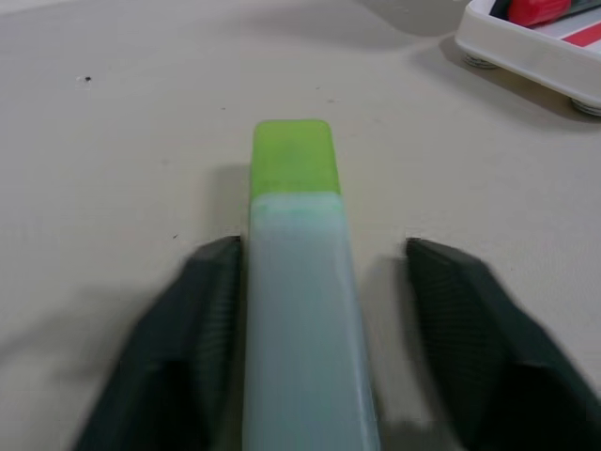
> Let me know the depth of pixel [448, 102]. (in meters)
0.169 m.
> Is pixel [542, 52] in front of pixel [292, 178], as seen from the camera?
No.
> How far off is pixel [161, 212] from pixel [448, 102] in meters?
0.133 m.
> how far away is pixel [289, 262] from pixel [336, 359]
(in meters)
0.023 m.
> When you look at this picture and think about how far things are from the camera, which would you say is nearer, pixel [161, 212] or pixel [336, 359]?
Pixel [336, 359].
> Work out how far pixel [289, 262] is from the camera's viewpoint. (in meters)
0.084 m.
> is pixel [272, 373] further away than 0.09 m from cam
No.
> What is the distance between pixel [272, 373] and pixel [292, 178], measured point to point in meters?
0.049 m.
